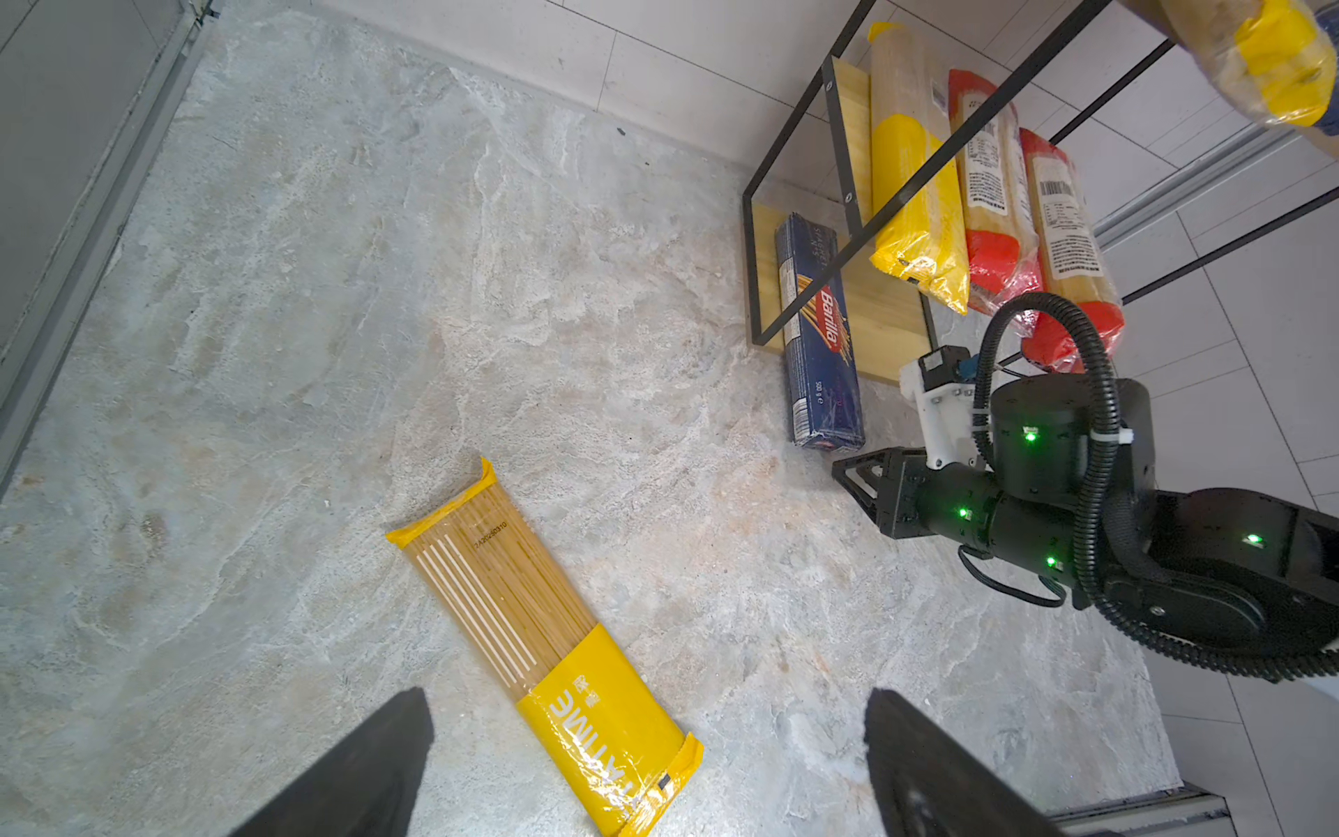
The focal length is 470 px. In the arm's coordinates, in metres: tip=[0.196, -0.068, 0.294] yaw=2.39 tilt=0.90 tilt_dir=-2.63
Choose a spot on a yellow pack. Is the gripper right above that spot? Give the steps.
Yellow pack: at (535, 637)
Where the gripper would land: (514, 655)
Error right in the picture ≈ 0.013 m
Error up in the picture ≈ 0.011 m
Picture right, in the arm's axes = (cos(yaw), sin(yaw)) = (cos(2.39), sin(2.39)) = (-0.731, 0.683)
Picture up, in the arm's axes = (-sin(yaw), cos(yaw)) = (-0.683, -0.731)
Move = error right × picture right + error up × picture up = 0.013 × (-0.731, 0.683) + 0.011 × (-0.683, -0.731) = (-0.017, 0.001) m
New position = tip + move = (0.196, -0.068) + (-0.017, 0.001) = (0.179, -0.067) m
Length of the move = √((-0.017)² + 0.001²) = 0.017 m
Lined up (within 0.02 m)? 0.017 < 0.02, so yes
